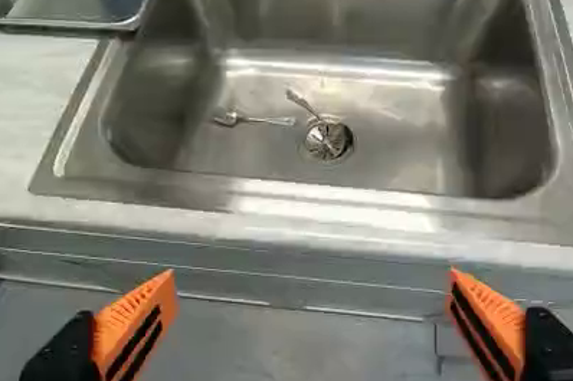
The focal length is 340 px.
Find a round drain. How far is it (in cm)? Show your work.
Location: (328, 143)
Edge pixels: (307, 133), (351, 150)
Span in pixels = √((351 - 307)² + (150 - 133)²) = 47 px
Actual span ≈ 8.3 cm
Distance = focal length × actual span / span in pixels = 340 × 8.3 / 47 = 60.0 cm
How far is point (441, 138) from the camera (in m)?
0.591
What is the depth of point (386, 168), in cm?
56.6
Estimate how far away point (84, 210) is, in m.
0.374
